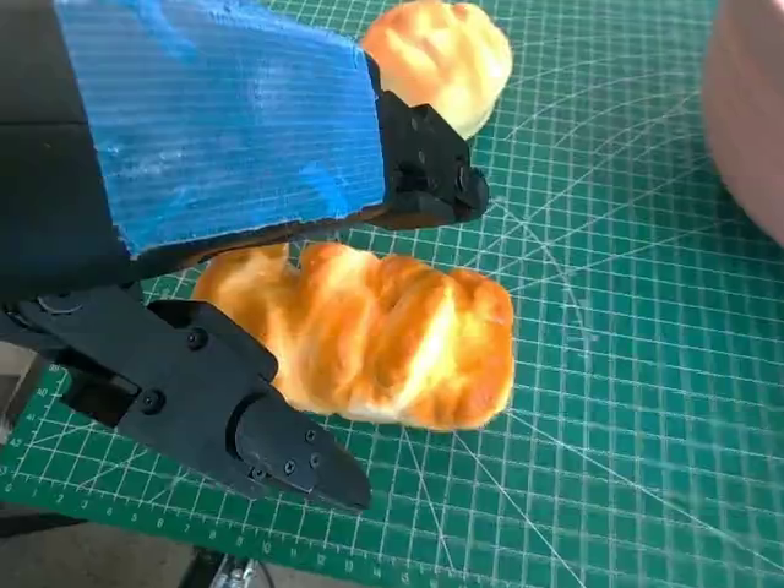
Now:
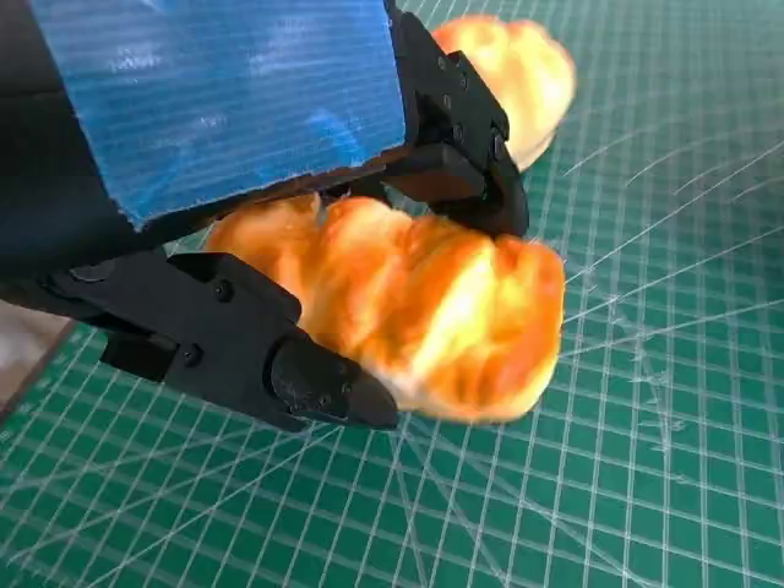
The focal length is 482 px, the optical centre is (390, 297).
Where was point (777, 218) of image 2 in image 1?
[669, 173]
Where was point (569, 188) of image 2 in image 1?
[509, 148]
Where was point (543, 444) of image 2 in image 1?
hidden
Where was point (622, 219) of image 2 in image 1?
[552, 177]
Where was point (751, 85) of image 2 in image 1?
[653, 56]
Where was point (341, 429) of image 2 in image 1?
hidden
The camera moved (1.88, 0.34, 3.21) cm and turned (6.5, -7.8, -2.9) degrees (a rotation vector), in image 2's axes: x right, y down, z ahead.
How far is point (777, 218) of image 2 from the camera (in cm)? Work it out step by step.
In image 1: (669, 173)
Lens distortion: small
Without the rotation = (669, 173) rotated by (-6.5, 7.8, 2.9) degrees = (762, 238)
Parallax in y = 238 - 218 = 20 px
Pixels from centre = 238 - 297 = -59 px
Depth = (focal length * move down - pixels from centre * move ahead) / parallax = (482 * 0.34 - (-59) * 3.21) / 20 = (163.88 - (-189.39)) / 20 = 353.27 / 20 = 17.7 cm
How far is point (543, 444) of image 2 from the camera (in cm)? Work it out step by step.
In image 1: hidden, so can't triangulate
Depth by eye ~ 14.4 cm
